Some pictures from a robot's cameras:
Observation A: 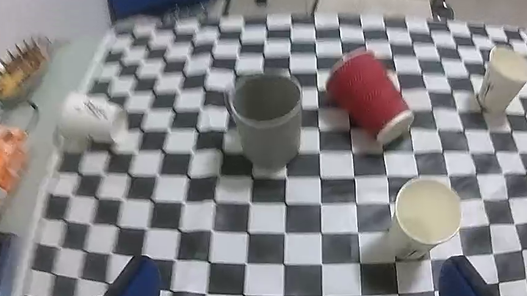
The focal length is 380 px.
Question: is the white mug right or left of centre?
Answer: Left

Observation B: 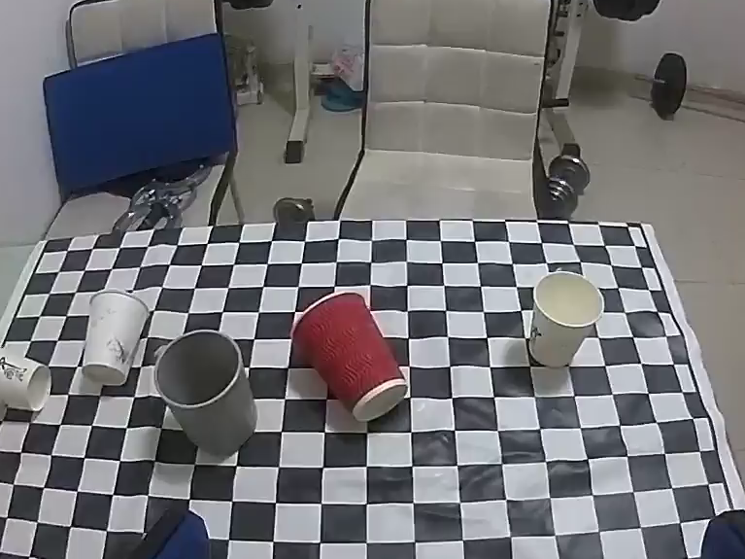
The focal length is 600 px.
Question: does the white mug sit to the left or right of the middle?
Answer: Right

